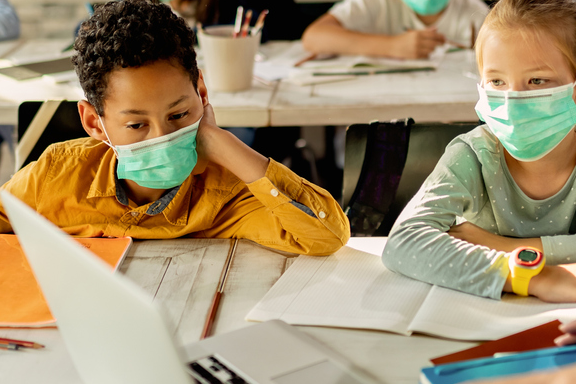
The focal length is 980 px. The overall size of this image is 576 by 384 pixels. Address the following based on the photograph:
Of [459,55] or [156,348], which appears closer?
[156,348]

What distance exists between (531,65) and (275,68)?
1198 millimetres

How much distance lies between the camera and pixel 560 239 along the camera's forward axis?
4.58 ft

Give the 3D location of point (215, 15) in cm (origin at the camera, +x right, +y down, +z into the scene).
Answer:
(-22, -53, 295)

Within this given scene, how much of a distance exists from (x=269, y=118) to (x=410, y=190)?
0.51 m

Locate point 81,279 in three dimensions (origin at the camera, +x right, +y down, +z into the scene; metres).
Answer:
(-0.18, 0.08, 0.88)

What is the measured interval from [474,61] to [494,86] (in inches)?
44.3

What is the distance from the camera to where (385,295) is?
133cm

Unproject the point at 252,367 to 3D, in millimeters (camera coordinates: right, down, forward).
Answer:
(-40, 200, 1128)

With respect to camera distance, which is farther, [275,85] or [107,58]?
[275,85]

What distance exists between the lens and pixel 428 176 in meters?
1.71

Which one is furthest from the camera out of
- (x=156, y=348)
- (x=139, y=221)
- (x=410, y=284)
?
(x=139, y=221)

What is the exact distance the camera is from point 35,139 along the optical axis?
6.53ft

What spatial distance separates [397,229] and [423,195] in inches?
4.4

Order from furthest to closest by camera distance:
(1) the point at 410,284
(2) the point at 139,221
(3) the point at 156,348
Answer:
(2) the point at 139,221
(1) the point at 410,284
(3) the point at 156,348

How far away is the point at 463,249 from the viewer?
1.36 meters

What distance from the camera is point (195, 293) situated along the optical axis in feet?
4.48

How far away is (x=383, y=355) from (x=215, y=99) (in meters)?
1.29

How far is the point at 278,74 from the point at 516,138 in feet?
3.72

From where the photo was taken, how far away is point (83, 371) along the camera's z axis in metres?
1.10

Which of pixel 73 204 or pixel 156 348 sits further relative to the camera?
pixel 73 204

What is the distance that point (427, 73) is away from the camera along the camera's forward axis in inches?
100

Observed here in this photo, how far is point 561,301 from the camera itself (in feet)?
4.23
